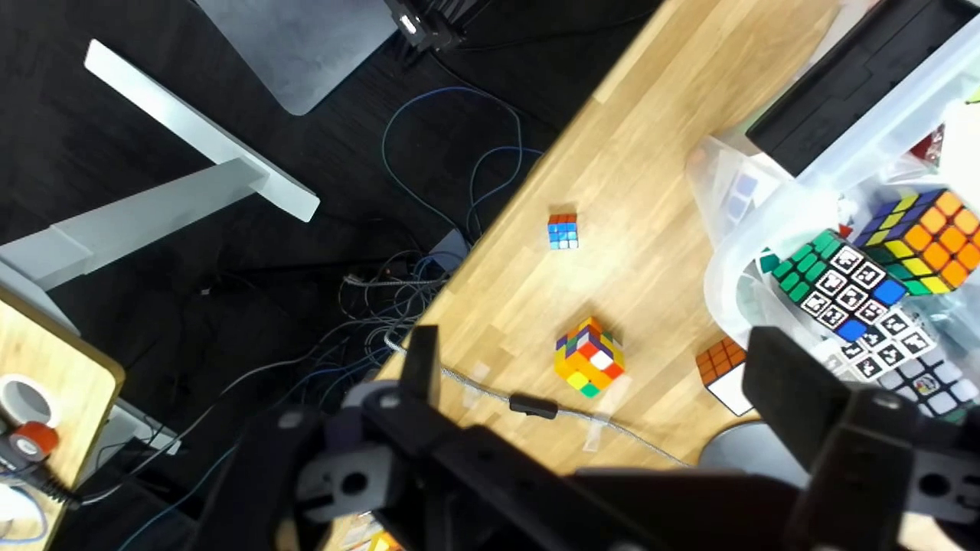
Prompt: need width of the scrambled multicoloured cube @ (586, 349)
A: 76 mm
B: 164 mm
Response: A: 76 mm

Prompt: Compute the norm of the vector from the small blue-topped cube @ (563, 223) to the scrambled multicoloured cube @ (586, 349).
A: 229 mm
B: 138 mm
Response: B: 138 mm

